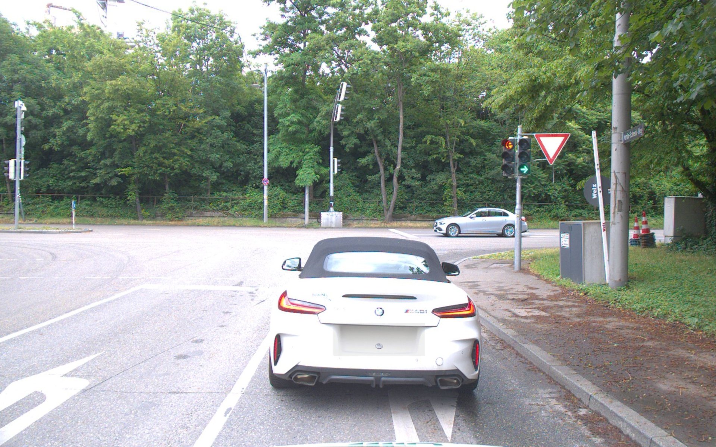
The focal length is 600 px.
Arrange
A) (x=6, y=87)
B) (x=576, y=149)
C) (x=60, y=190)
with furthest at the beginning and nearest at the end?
(x=576, y=149), (x=60, y=190), (x=6, y=87)

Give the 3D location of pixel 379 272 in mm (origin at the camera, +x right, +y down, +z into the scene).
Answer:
(140, 442, 5345)

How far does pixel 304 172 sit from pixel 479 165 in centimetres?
1203

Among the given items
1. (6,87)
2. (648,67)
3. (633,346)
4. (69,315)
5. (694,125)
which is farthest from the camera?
(6,87)

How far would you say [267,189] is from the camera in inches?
1617

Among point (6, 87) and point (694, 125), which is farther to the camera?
point (6, 87)

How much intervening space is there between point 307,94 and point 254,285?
3032cm

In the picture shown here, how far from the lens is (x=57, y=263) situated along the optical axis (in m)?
16.4

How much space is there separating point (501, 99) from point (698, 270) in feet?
23.9

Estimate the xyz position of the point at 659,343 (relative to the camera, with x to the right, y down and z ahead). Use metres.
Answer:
(3.41, 1.36, 6.96)

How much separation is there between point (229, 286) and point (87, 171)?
109ft

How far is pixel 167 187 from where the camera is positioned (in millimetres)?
39373

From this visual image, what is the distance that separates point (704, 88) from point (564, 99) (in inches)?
370

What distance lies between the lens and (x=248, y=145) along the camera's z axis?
4463 centimetres

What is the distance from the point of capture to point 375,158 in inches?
1601

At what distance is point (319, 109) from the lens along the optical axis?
39381 millimetres

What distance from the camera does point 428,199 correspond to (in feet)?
136

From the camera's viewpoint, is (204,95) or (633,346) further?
(204,95)

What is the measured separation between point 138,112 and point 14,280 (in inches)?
989

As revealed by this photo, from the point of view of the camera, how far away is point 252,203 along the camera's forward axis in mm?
40799

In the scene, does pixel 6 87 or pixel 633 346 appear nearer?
pixel 633 346

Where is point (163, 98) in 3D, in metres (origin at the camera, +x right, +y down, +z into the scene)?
(-13.22, -7.67, 39.72)

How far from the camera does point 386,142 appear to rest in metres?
39.9
